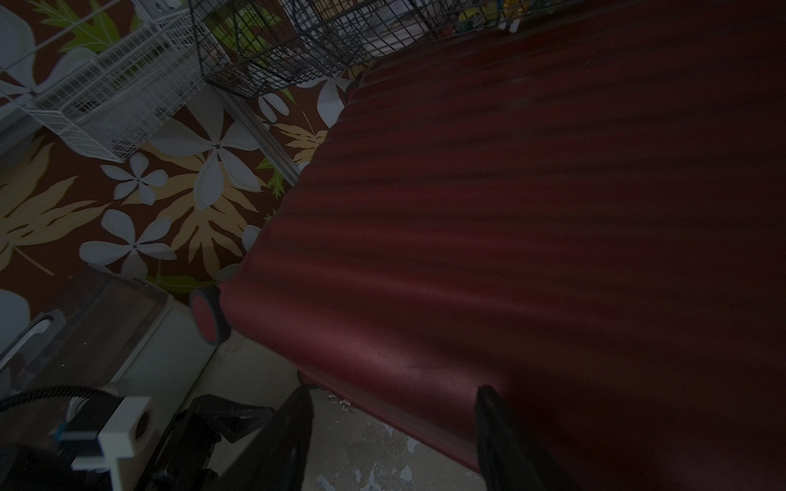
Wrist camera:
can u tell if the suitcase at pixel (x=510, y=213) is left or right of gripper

Right

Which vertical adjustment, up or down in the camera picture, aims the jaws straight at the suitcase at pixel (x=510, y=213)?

Up

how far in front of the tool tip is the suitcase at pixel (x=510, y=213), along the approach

6.6 cm

